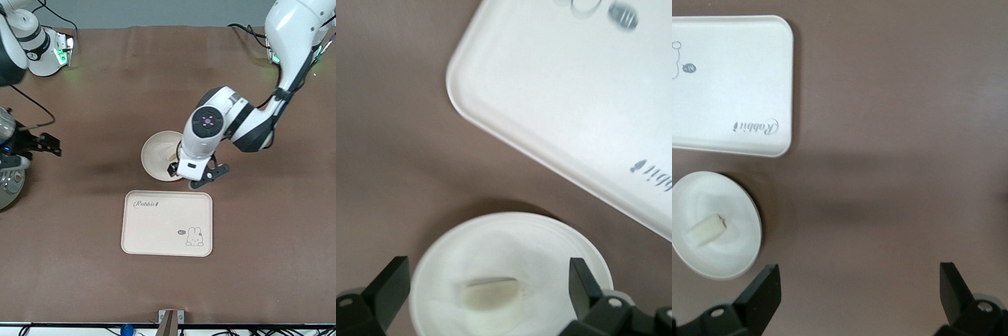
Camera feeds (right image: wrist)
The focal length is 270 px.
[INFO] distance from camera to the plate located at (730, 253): 50.3 cm
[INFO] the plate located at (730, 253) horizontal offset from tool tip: 26.2 cm left
